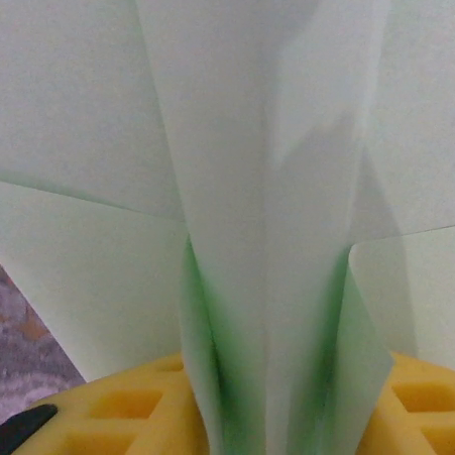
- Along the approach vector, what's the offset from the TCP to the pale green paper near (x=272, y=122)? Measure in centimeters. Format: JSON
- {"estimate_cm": 0.9}
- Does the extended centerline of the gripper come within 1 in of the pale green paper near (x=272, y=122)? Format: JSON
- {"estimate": false}
